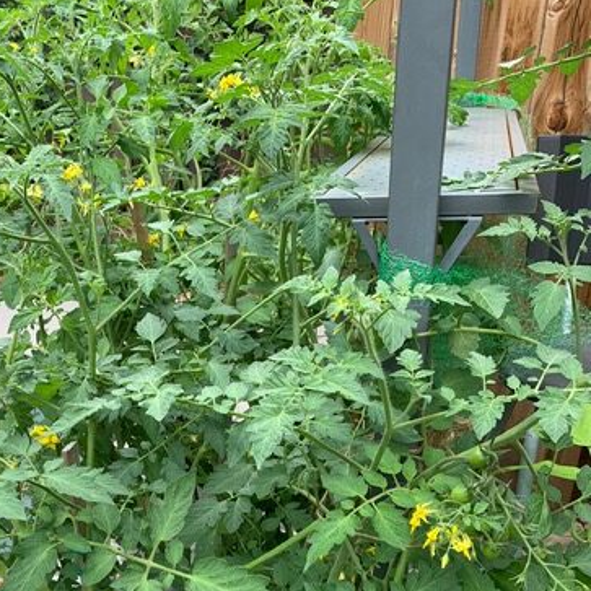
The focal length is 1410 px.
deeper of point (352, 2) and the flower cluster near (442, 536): point (352, 2)
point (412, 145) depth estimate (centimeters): 120.0
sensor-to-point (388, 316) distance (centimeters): 106.2
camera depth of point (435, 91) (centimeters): 118.3
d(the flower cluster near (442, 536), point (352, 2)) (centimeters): 56.1
